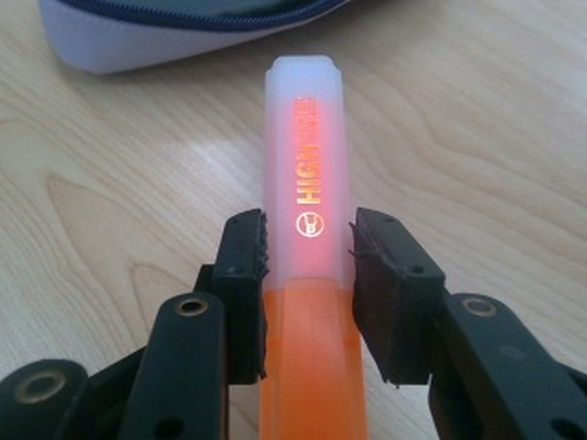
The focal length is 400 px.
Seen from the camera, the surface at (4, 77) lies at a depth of 18cm.
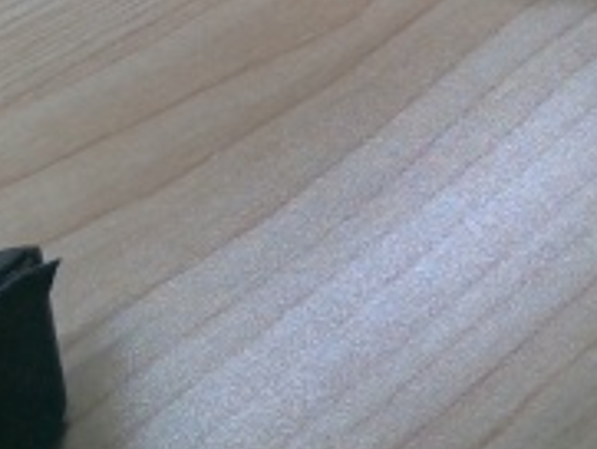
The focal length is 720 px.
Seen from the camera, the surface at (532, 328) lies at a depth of 10cm.
